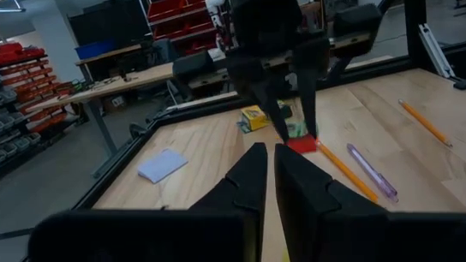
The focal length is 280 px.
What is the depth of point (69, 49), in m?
5.097
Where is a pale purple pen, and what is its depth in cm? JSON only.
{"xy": [376, 176], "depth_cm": 36.6}
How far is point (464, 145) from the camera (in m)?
0.383
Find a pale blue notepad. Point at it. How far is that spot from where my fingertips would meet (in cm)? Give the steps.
Where the fingertips would meet: pixel (275, 159), depth: about 11.0 cm
Pale blue notepad: pixel (158, 167), depth: about 57.2 cm
Forward = object depth - fingertip depth = 57.2 - 11.0 = 46.2 cm
Right of the fingertips: about -19.7 cm
Down from the fingertips: about 9.8 cm
Total distance = sqrt(forward^2 + right^2 + down^2) = sqrt(46.2^2 + (-19.7)^2 + 9.8^2) = 51.2 cm
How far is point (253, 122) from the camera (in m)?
0.616
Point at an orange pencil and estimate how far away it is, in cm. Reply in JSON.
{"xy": [423, 121], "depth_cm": 46.2}
